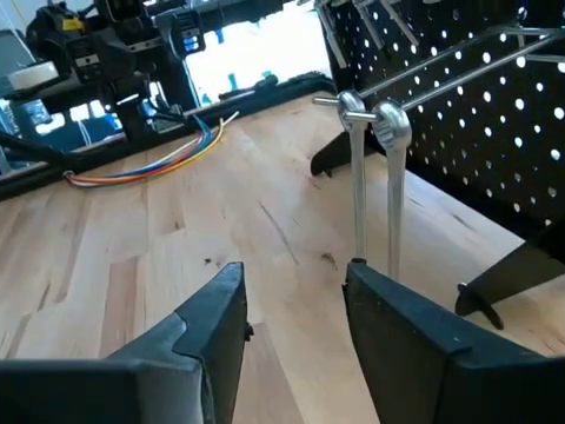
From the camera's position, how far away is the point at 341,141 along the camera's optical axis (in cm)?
45.4

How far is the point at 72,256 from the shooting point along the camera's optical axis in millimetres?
434

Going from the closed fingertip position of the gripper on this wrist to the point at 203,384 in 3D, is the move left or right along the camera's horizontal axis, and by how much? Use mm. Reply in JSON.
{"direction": "left", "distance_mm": 17}

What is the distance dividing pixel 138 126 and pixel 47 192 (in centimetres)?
19.7

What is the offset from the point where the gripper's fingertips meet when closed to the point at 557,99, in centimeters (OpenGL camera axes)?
(14.2, 7.9, -10.0)

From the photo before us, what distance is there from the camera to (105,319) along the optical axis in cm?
32.6

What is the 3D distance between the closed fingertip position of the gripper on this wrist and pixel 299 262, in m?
0.23

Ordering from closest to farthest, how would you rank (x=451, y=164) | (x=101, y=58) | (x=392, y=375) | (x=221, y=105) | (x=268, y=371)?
1. (x=392, y=375)
2. (x=268, y=371)
3. (x=451, y=164)
4. (x=101, y=58)
5. (x=221, y=105)

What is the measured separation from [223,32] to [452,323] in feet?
1.80

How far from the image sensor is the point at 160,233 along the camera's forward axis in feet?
1.42

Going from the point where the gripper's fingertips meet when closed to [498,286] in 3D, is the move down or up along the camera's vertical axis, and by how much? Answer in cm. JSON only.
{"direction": "down", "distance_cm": 2.8}

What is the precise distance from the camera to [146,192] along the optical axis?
54.1 centimetres

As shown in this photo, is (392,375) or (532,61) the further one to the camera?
(532,61)

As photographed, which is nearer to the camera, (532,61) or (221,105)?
(532,61)

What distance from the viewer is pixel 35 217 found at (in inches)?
22.20

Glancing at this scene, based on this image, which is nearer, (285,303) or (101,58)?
(285,303)

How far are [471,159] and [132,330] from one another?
0.30 m

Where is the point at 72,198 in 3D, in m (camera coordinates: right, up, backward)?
(-0.338, 0.022, -0.593)

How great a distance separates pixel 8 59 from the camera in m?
2.09

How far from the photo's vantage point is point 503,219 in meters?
0.28

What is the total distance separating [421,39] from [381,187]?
0.505 feet

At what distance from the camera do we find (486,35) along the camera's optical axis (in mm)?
224

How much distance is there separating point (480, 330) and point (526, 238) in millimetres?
233

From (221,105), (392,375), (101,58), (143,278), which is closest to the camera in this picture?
(392,375)

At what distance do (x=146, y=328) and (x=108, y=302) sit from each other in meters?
0.07

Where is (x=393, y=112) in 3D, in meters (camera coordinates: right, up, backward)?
(0.046, 0.041, -0.161)

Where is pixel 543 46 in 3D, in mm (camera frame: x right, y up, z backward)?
(131, 83, -198)
